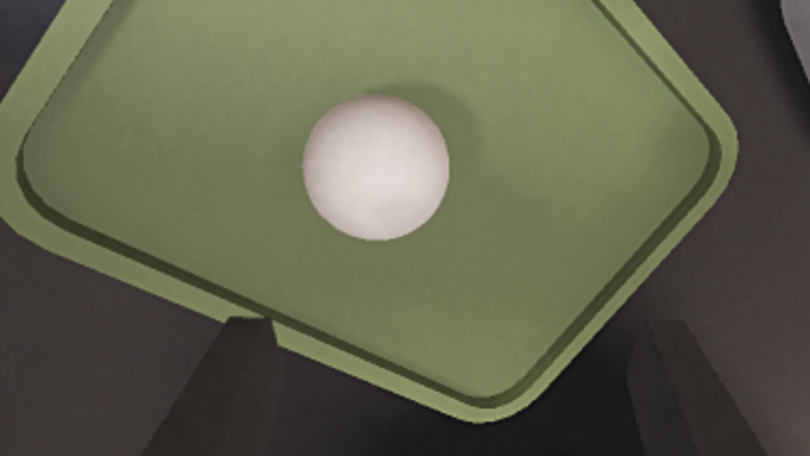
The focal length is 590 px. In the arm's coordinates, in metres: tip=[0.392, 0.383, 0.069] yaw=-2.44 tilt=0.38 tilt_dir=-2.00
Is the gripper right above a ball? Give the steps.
Ball: at (374, 166)
Where the gripper would land: (378, 199)
Error right in the picture: about 0.000 m
Error up in the picture: about 0.008 m
Picture right, in the arm's axes = (cos(yaw), sin(yaw)) = (cos(-2.44), sin(-2.44)) = (-0.764, -0.645)
Picture up, in the arm's axes = (-sin(yaw), cos(yaw)) = (0.645, -0.764)
Move = error right * picture right + error up * picture up = 0.000 * (-0.764, -0.645) + 0.008 * (0.645, -0.764) = (0.005, -0.006) m
Target = tip + move = (0.392, 0.383) + (0.005, -0.006) = (0.397, 0.377) m
Length of the move = sqrt(0.005^2 + (-0.006)^2) = 0.008 m
Lined up (within 0.02 m)? 0.008 < 0.02, so yes
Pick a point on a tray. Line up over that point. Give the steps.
Tray: at (316, 11)
Where the gripper would land: (378, 199)
Error right in the picture: about -0.006 m
Error up in the picture: about 0.041 m
Picture right, in the arm's axes = (cos(yaw), sin(yaw)) = (cos(-2.44), sin(-2.44)) = (-0.764, -0.645)
Picture up, in the arm's axes = (-sin(yaw), cos(yaw)) = (0.645, -0.764)
Move = error right * picture right + error up * picture up = -0.006 * (-0.764, -0.645) + 0.041 * (0.645, -0.764) = (0.031, -0.027) m
Target = tip + move = (0.392, 0.383) + (0.031, -0.027) = (0.423, 0.356) m
Length of the move = sqrt(0.031^2 + (-0.027)^2) = 0.041 m
Lined up before the move (within 0.02 m)? 0.041 >= 0.02, so no
